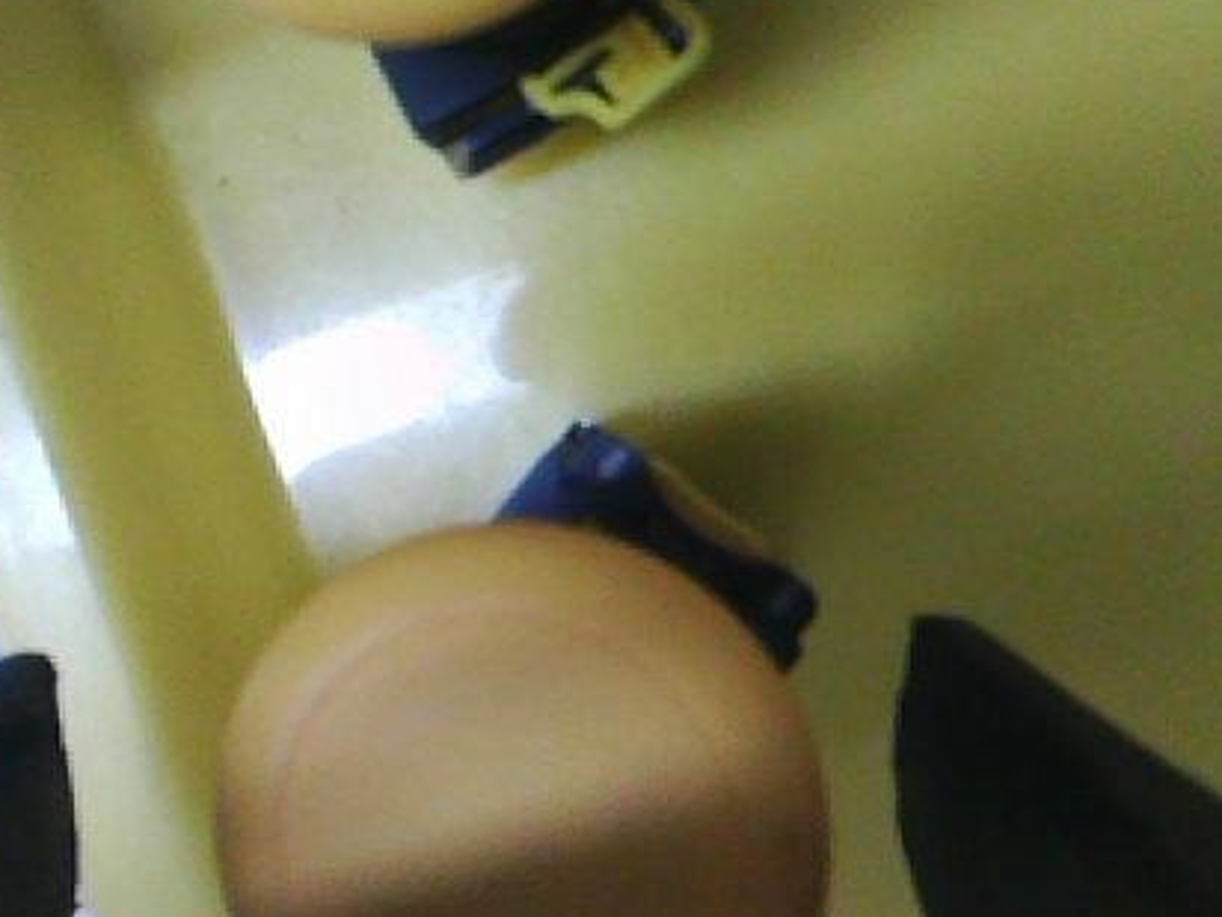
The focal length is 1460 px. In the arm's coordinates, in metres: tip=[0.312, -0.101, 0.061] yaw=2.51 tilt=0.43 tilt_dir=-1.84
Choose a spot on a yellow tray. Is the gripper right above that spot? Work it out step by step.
Yellow tray: pixel (1006, 274)
Spot straight below the gripper: (505, 752)
Offset right in the picture: about 0.049 m
Offset up in the picture: about 0.041 m
Picture right, in the arm's axes = (cos(yaw), sin(yaw)) = (cos(2.51), sin(2.51)) = (-0.807, 0.590)
Picture up, in the arm's axes = (-sin(yaw), cos(yaw)) = (-0.590, -0.807)
Move = offset right * picture right + offset up * picture up = 0.049 * (-0.807, 0.590) + 0.041 * (-0.590, -0.807) = (-0.064, -0.004) m
New position = tip + move = (0.312, -0.101) + (-0.064, -0.004) = (0.248, -0.105) m
Distance to move = sqrt((-0.064)^2 + (-0.004)^2) = 0.064 m
Lined up (within 0.02 m)? 0.064 >= 0.02, so no
